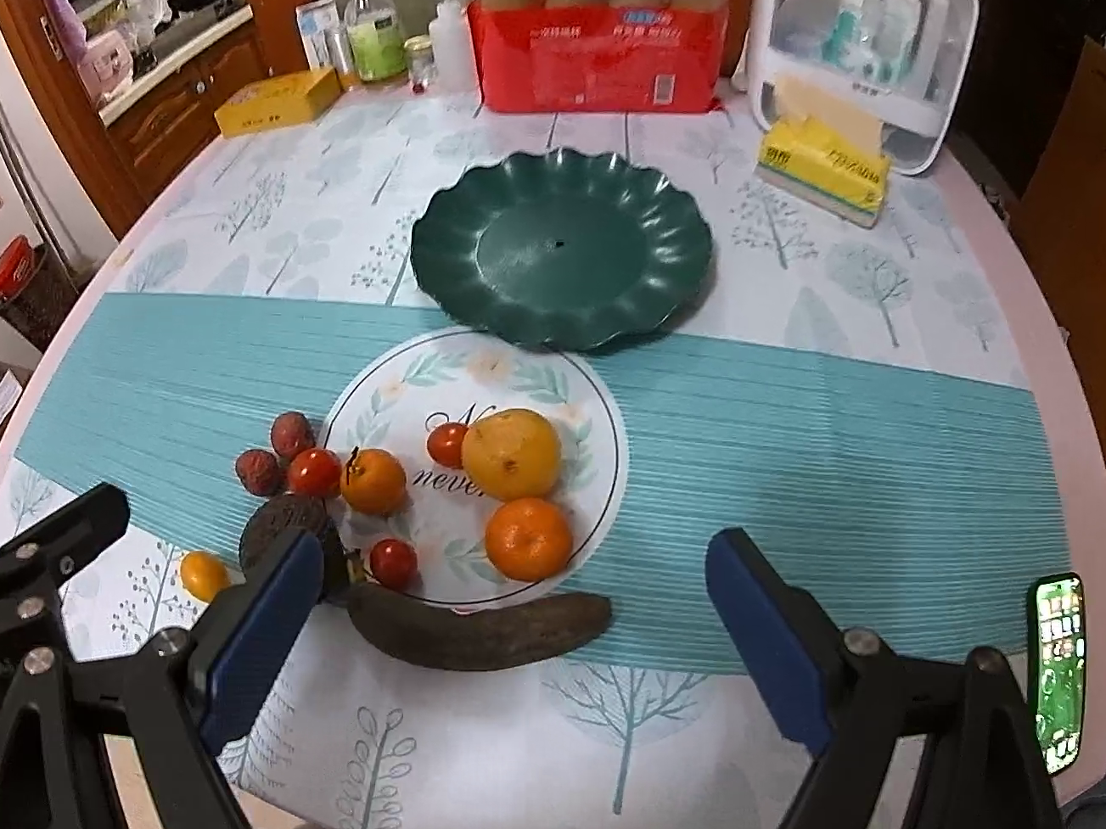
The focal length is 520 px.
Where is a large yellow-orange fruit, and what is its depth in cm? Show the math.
Location: (509, 453)
Edge pixels: (462, 460), (559, 449)
Apparent span = sqrt((559 - 462)**2 + (460 - 449)**2) = 98 px
Physical span ~ 5.3 cm
Distance from the camera = focal length * physical span / apparent span = 520 * 5.3 / 98 = 28.1 cm
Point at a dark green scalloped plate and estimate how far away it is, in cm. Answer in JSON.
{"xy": [570, 249], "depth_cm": 40.4}
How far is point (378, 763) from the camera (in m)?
0.219
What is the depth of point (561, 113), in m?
0.552
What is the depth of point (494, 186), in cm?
44.9
